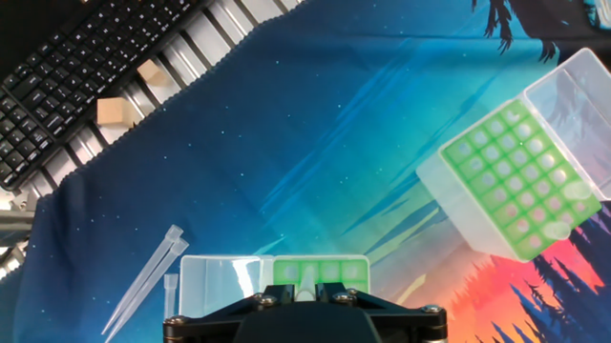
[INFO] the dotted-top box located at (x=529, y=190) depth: 38.2cm
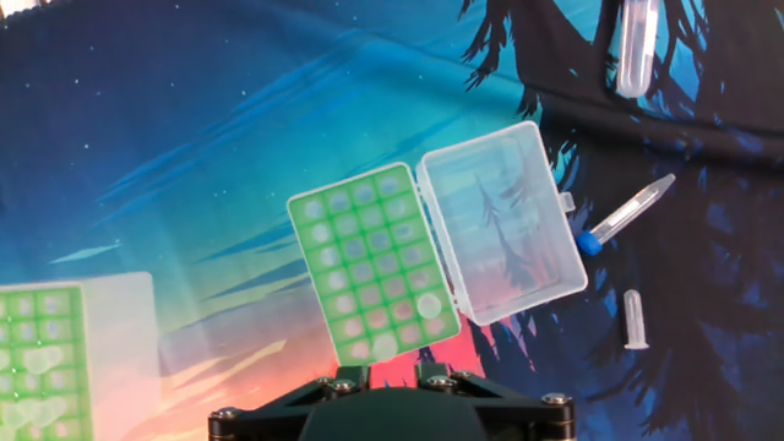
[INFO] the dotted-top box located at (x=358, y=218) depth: 37.0cm
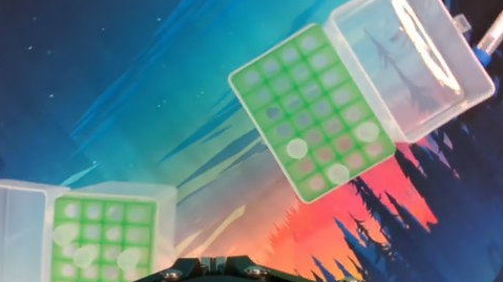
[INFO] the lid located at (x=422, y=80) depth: 50.3cm
